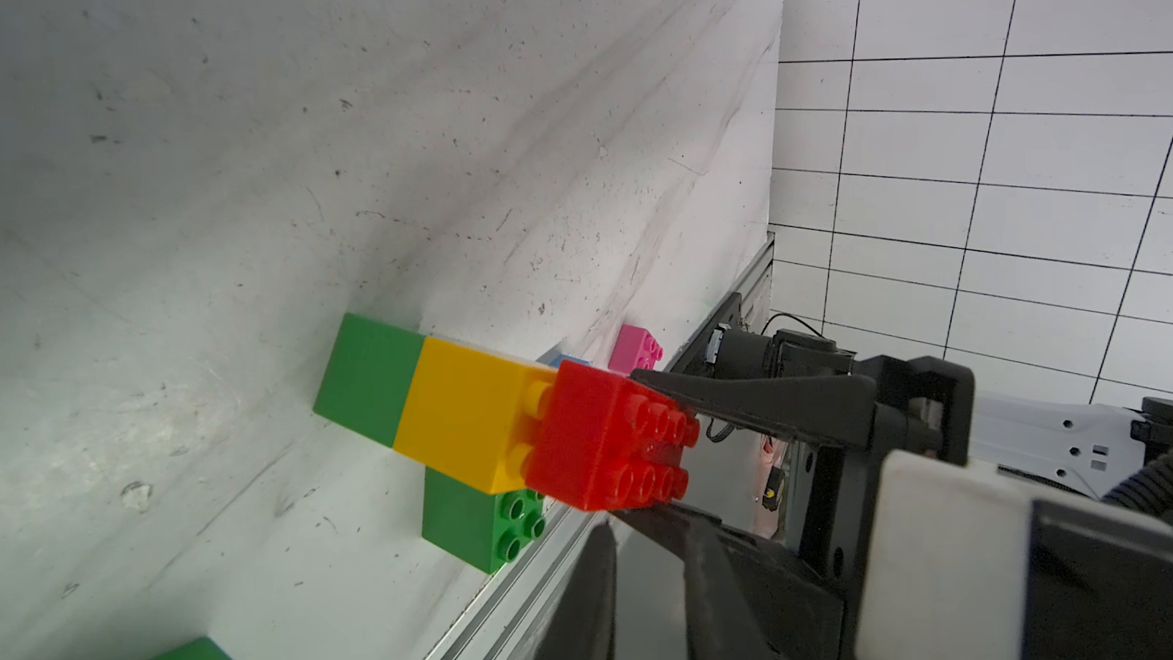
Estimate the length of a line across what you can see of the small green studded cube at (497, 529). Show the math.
Physical size ≈ 4.8 cm
Opposite edges: (424, 513), (537, 538)
Size in pixels = sqrt((537 - 424)^2 + (538 - 513)^2) = 116 px
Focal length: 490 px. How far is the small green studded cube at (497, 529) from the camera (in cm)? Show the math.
Distance from the camera = focal length * physical size / size in pixels = 490 * 4.8 / 116 = 20.3 cm
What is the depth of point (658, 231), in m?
0.386
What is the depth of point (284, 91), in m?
0.139
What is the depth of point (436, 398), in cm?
14.1
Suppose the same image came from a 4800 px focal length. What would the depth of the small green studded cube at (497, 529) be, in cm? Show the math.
Distance from the camera = focal length * physical size / size in pixels = 4800 * 4.8 / 116 = 198.6 cm
